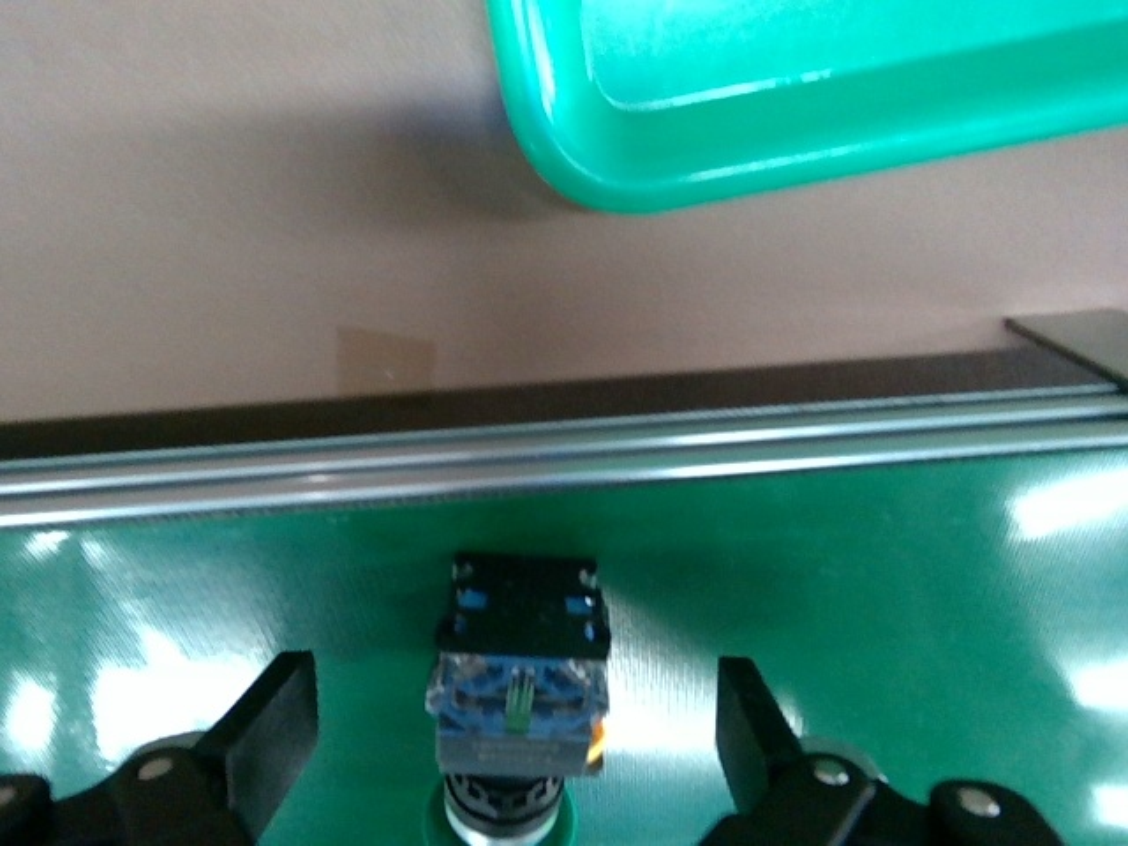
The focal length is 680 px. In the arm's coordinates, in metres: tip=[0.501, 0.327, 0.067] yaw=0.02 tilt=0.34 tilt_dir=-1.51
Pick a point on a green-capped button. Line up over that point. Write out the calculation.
Green-capped button: at (517, 681)
Where the gripper would land: (523, 674)
Error right in the image ≈ -0.001 m
Error up in the image ≈ 0.013 m
Image right, in the arm's axes = (cos(yaw), sin(yaw)) = (cos(0.02), sin(0.02)) = (1.000, 0.020)
Image up, in the arm's axes = (-sin(yaw), cos(yaw)) = (-0.020, 1.000)
Move = error right × image right + error up × image up = -0.001 × (1.000, 0.020) + 0.013 × (-0.020, 1.000) = (-0.001, 0.013) m
Goal = tip + move = (0.501, 0.327) + (-0.001, 0.013) = (0.500, 0.340) m
Length of the move = √((-0.001)² + 0.013²) = 0.013 m
Lined up to begin with (within 0.02 m)? 0.013 < 0.02, so yes
